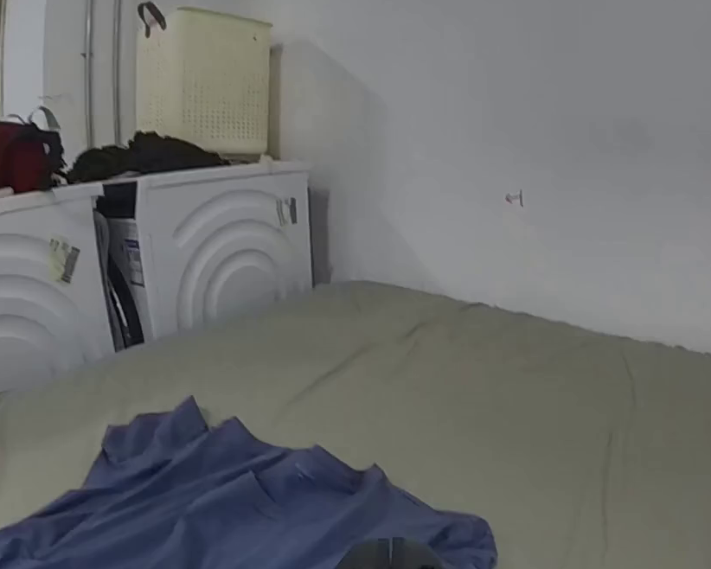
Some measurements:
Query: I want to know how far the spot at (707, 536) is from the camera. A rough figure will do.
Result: approx. 36 cm
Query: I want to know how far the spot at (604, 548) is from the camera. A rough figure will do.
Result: approx. 38 cm
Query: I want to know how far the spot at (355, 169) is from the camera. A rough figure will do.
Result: approx. 151 cm
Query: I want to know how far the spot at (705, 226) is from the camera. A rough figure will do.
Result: approx. 88 cm
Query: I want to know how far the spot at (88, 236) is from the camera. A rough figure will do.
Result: approx. 96 cm
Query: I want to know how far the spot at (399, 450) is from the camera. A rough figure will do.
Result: approx. 57 cm
